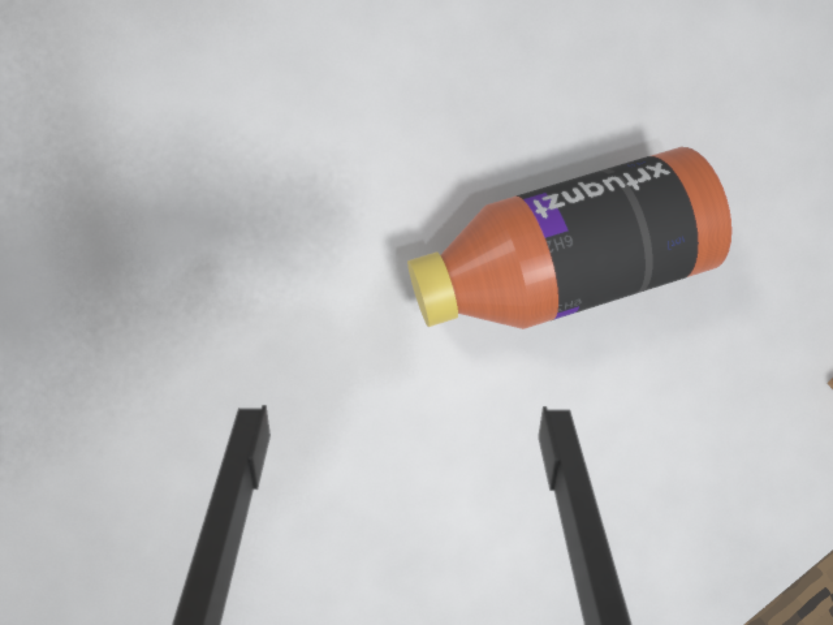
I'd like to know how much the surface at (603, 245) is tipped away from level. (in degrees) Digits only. 1
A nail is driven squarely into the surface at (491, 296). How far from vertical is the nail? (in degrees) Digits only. 37
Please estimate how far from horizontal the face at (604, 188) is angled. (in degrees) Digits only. 50
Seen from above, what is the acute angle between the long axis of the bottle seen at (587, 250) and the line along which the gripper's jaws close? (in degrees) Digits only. 17
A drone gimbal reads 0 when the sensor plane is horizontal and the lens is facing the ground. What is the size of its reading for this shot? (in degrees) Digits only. 10
